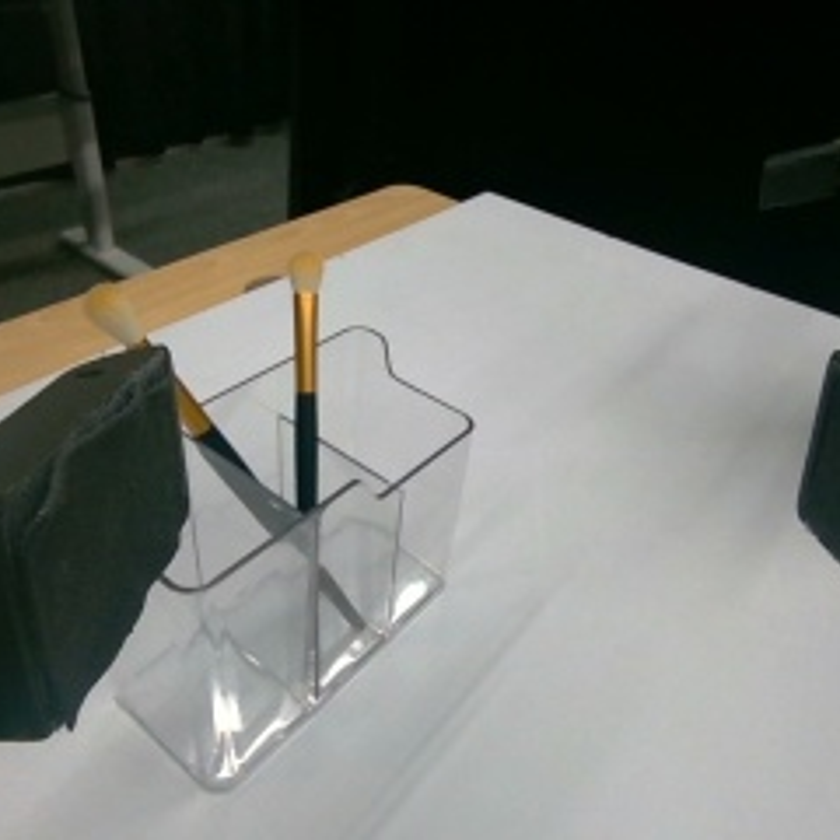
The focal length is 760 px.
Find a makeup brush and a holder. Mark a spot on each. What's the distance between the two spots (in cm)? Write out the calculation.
Makeup brush: at (110, 306), depth ≈ 21.3 cm
Holder: at (309, 586), depth ≈ 22.7 cm
Gap across the image ≈ 9.8 cm
Depth gap = 22.7 − 21.3 = 1.4 cm
Straight-line distance = √(gap across the image² + depth gap²) = √(9.8² + 1.4²) = 9.9 cm
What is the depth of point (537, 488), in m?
0.384
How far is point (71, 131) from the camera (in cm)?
165.2
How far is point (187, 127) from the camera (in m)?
2.440
